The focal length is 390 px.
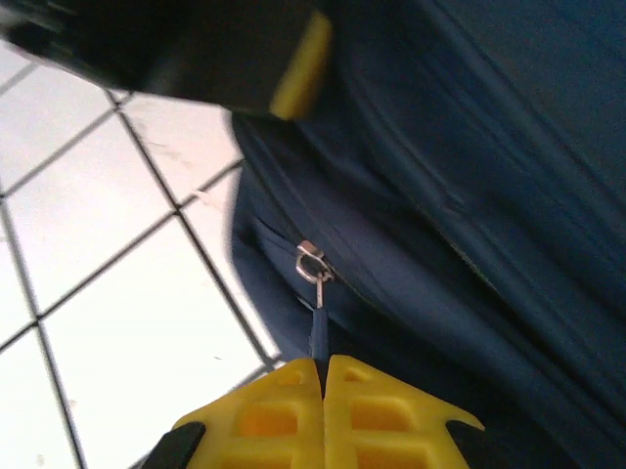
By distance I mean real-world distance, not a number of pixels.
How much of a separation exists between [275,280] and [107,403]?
110mm

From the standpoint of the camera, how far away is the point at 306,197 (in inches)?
5.52

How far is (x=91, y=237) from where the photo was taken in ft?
0.726

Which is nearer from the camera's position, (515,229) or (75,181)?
(515,229)

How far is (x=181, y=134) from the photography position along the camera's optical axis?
22.9 centimetres

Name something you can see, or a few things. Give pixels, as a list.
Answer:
- small metal slider ring [311, 262]

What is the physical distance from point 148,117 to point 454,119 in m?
0.187

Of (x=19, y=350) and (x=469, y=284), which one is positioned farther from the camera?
(x=19, y=350)

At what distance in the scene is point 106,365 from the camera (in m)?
0.191

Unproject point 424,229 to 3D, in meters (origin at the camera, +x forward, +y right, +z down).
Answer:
(0.140, 0.041, -0.003)

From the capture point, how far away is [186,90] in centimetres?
9.7

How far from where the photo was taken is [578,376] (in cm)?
11.2

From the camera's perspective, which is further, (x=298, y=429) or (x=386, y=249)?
(x=386, y=249)

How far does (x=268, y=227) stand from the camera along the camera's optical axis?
15.2 cm

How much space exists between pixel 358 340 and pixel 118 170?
183mm

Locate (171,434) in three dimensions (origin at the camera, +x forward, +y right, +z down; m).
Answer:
(0.061, -0.022, 0.031)

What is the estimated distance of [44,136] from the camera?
0.263 metres

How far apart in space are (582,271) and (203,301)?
0.155 meters
